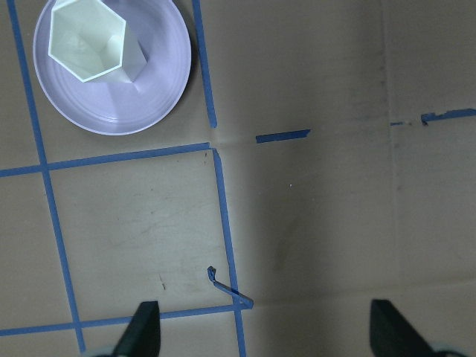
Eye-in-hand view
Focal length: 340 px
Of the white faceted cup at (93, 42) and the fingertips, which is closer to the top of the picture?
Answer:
the white faceted cup at (93, 42)
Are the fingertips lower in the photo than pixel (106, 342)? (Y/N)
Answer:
N
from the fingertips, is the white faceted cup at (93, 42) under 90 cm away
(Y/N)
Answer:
Y
